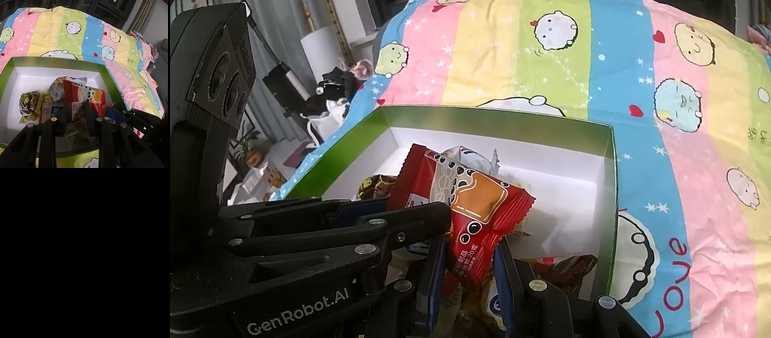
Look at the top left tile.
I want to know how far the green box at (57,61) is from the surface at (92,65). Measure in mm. 99 millimetres
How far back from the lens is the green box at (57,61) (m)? 0.188 metres
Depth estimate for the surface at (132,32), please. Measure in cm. 61.8 centimetres
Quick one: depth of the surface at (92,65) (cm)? 22.7 centimetres
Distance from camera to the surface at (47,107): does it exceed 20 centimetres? nope
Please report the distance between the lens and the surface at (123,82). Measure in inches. 13.4 inches
